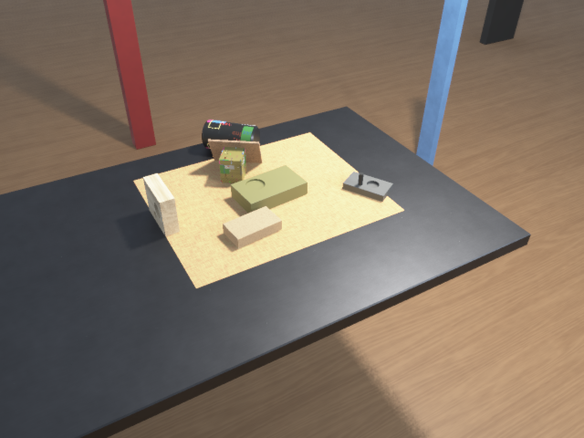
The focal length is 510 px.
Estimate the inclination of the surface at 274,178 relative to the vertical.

90°

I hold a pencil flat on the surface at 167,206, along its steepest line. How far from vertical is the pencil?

0°

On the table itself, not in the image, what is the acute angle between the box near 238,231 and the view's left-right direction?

36°

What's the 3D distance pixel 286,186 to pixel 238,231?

16 cm

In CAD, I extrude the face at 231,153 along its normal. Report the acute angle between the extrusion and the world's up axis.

0°

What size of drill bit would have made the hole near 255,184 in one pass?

4 cm

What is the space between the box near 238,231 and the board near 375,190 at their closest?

18 cm

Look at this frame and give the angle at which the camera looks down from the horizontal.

38°

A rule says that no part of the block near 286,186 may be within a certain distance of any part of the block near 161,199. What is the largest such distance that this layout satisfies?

13 cm

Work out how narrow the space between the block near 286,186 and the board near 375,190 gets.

8 cm

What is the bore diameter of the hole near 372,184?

3 cm

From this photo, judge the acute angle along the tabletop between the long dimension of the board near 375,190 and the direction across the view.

30°

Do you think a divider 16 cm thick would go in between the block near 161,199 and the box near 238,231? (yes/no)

no

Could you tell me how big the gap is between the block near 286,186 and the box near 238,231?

1 cm

